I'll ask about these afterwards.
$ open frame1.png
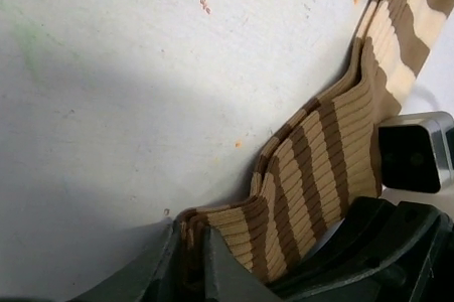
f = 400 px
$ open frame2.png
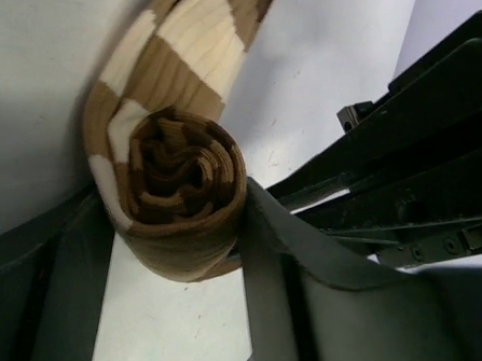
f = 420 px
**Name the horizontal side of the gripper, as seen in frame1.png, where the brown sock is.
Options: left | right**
right

